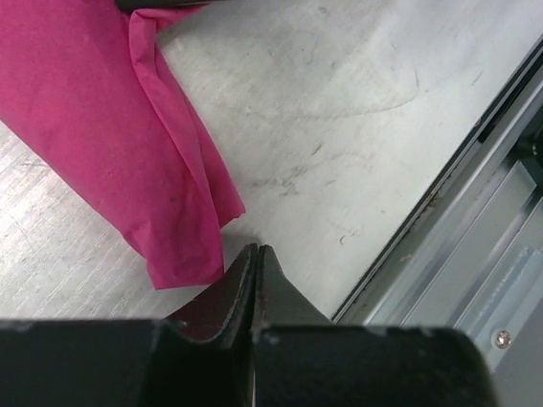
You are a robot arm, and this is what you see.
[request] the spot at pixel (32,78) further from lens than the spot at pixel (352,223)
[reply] No
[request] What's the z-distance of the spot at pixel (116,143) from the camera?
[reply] 12.0 cm
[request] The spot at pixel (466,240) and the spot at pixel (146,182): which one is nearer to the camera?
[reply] The spot at pixel (146,182)
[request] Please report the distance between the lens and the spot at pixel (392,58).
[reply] 17.1 cm
